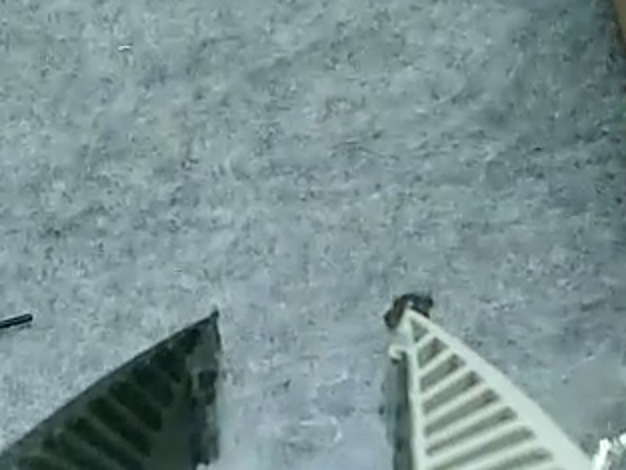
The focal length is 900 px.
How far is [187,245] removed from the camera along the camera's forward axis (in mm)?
216

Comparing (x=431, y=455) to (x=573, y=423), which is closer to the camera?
(x=431, y=455)

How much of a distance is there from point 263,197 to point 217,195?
0.44 inches

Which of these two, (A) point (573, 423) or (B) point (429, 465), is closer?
(B) point (429, 465)

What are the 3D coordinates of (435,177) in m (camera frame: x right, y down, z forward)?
(0.028, -0.014, 0.212)

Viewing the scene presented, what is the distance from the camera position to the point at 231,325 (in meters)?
0.213

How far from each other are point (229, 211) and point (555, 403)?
86 mm

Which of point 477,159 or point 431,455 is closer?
point 431,455

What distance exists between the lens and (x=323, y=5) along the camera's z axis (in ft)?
0.711

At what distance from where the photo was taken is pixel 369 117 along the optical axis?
0.214m

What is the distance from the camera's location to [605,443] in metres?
0.203

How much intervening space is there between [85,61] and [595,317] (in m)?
0.135

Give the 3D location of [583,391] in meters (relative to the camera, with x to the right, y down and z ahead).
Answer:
(0.059, 0.034, 0.205)

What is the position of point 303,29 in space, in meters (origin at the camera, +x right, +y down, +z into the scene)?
(-0.002, -0.050, 0.217)

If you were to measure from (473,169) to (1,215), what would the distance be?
11.6 cm

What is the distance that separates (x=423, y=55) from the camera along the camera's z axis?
0.214m

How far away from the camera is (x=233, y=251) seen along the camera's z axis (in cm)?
21.5

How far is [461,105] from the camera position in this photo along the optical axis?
0.212 metres

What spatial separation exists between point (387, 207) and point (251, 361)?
0.048m

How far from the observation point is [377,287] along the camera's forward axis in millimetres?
211

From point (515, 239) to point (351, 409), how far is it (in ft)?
0.177
